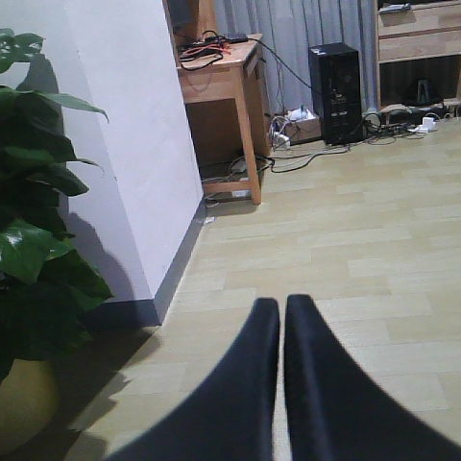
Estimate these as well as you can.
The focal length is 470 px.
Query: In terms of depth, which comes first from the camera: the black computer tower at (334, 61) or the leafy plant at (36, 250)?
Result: The leafy plant
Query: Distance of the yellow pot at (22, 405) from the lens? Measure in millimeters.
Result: 1210 mm
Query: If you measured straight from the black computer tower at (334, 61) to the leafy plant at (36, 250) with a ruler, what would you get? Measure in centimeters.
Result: 242.8 cm
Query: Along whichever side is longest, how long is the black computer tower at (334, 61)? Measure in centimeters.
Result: 67.6 cm
